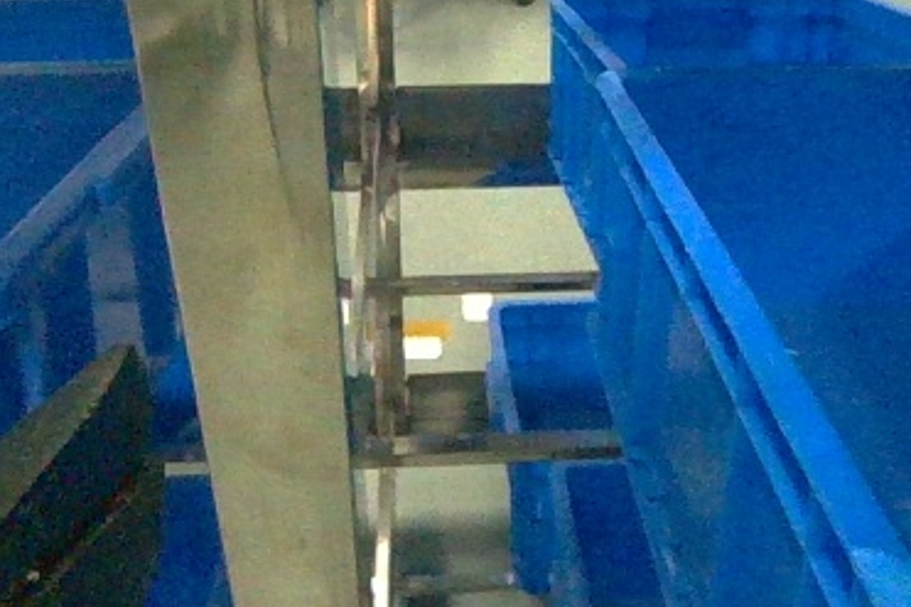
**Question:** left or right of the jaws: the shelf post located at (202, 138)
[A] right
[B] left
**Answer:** B

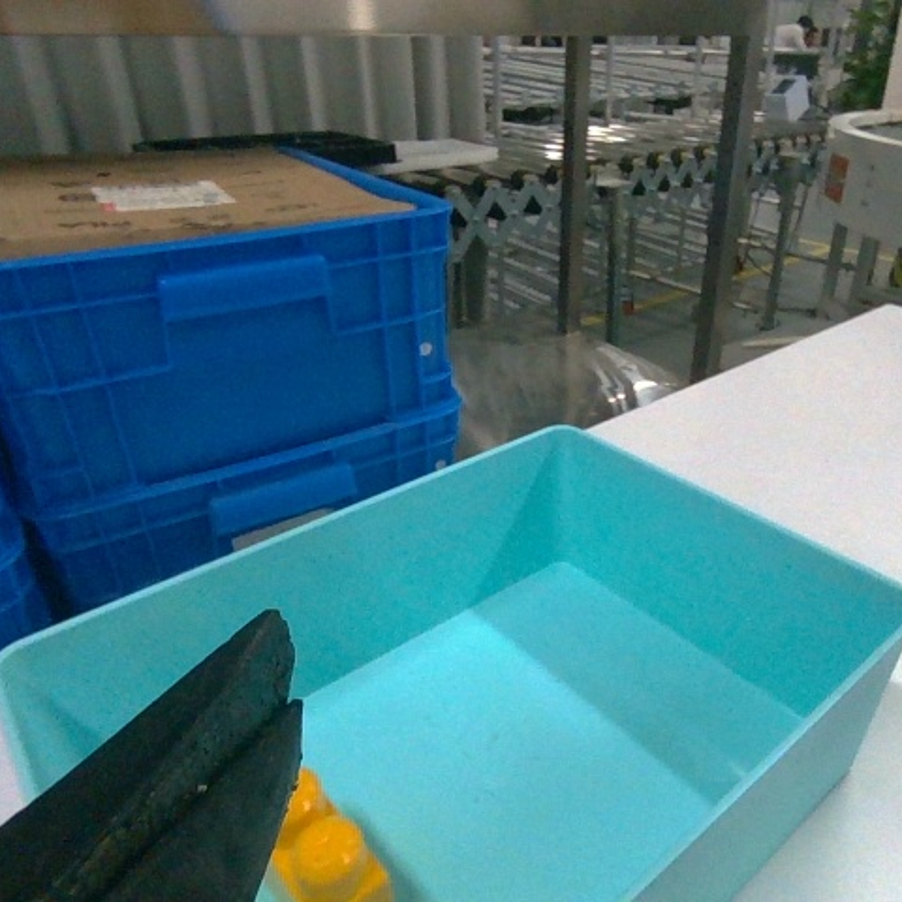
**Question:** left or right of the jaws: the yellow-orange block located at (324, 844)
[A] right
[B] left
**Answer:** B

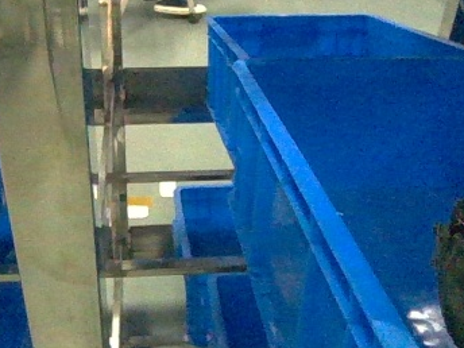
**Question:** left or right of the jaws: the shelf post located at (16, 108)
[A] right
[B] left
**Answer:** B

